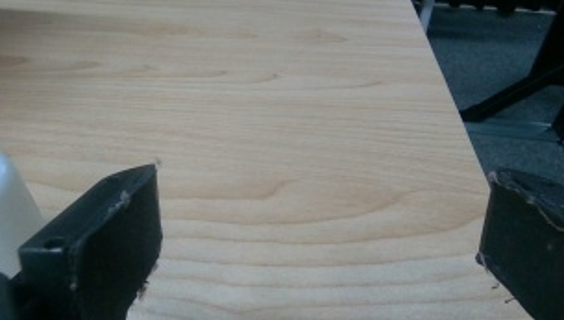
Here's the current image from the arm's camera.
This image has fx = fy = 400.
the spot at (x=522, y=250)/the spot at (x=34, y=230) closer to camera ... The spot at (x=522, y=250)
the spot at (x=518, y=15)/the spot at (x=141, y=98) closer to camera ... The spot at (x=141, y=98)
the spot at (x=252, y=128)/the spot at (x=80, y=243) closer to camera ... The spot at (x=80, y=243)
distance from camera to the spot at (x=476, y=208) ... 177 mm
